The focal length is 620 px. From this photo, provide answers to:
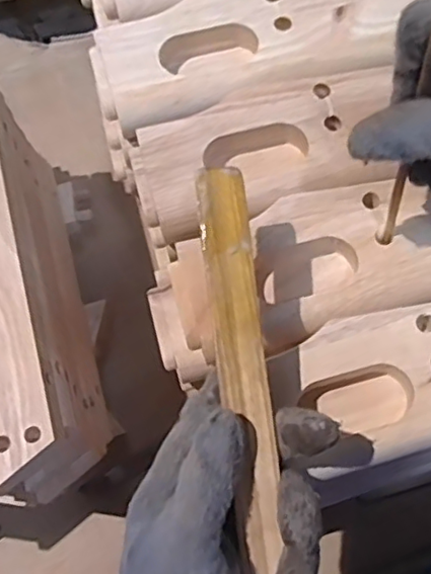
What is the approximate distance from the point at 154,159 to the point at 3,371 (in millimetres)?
157

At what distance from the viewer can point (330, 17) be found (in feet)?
1.254

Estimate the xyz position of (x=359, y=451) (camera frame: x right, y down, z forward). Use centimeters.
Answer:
(7.0, 8.0, 29.1)

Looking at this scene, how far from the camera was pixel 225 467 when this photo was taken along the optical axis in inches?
9.64

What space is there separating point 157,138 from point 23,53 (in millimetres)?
407

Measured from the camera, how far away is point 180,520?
9.10 inches

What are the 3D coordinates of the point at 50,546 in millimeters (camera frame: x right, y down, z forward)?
(-133, 213, 507)

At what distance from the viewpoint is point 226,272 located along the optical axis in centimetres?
27.7

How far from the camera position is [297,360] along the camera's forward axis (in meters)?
0.306

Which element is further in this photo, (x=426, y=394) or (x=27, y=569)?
(x=27, y=569)

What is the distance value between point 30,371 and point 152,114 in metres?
0.168

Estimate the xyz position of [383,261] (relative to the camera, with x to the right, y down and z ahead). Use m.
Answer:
(0.090, -0.013, 0.325)

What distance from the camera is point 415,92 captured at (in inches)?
9.77

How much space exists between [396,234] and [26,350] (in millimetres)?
230

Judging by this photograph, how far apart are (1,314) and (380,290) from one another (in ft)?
0.768

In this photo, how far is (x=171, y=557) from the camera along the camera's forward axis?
225 mm

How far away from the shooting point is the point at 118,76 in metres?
0.377

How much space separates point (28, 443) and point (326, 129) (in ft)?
0.820

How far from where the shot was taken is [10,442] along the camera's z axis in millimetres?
371
